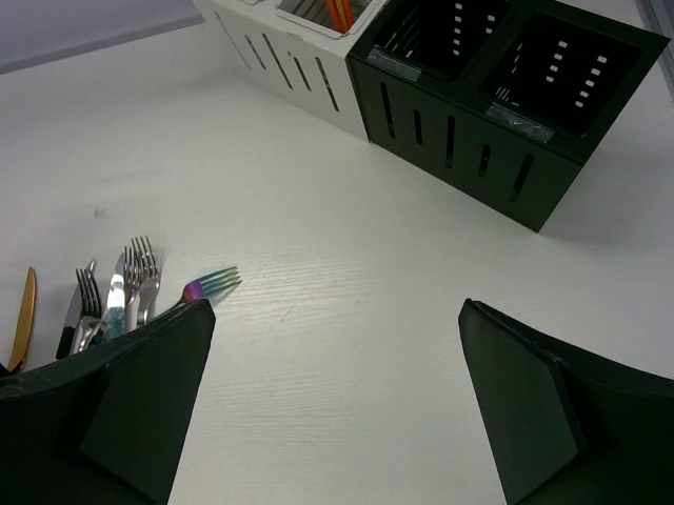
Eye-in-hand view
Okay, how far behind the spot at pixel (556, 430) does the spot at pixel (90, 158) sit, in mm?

439 millimetres

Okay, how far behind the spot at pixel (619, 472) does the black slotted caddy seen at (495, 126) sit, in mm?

213 millimetres

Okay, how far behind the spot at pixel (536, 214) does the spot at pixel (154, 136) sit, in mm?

167 millimetres

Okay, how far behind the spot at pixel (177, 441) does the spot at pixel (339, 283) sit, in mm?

280 millimetres

